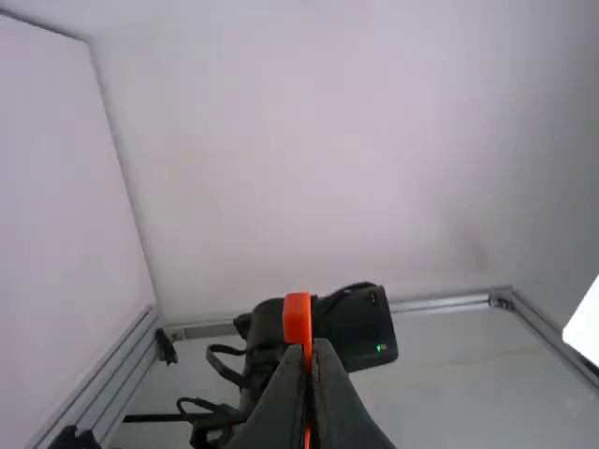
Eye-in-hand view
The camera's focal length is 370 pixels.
Compute the depth of the surface at column 548, row 60 in camera coordinates.
A: 399.3 centimeters B: 84.5 centimeters C: 237.9 centimeters D: 141.8 centimeters
B

Farther one, the surface at column 412, row 352 or the surface at column 18, row 316?
A: the surface at column 412, row 352 B: the surface at column 18, row 316
A

Distance of the surface at column 540, row 218 from the lens?
A: 56.9 centimeters B: 33.8 centimeters C: 95.9 centimeters
C

Quick sanity check: the surface at column 381, row 129 more than 70 centimeters out from the camera?
A: Yes B: No
A

Please estimate how far the surface at column 540, row 218 lies from the surface at column 18, row 316.
A: 115.7 centimeters B: 55.7 centimeters
A

For this image, determine the depth of the surface at column 325, row 210.
A: 26.3 centimeters B: 62.5 centimeters C: 40.6 centimeters D: 96.2 centimeters
D

Give me the depth of the surface at column 91, row 119.
A: 83.9 centimeters B: 191.5 centimeters C: 126.7 centimeters D: 55.5 centimeters
A

How far is it from the surface at column 412, row 352 over to the surface at column 381, row 129?
A: 37.5 centimeters B: 94.3 centimeters C: 59.5 centimeters
C

